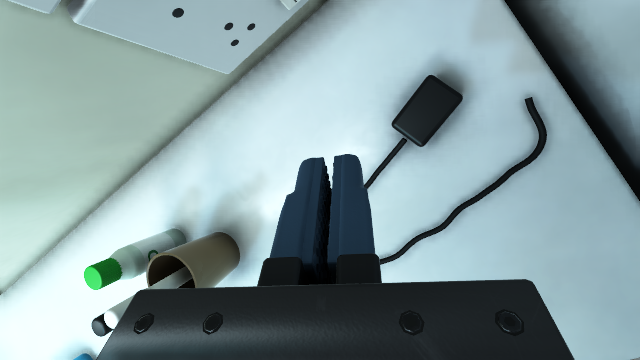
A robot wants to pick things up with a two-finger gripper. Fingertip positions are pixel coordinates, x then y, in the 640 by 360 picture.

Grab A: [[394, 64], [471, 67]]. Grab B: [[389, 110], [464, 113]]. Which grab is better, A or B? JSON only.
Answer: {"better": "B", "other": "slips"}

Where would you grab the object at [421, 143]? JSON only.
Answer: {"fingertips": [[400, 95], [450, 131]]}

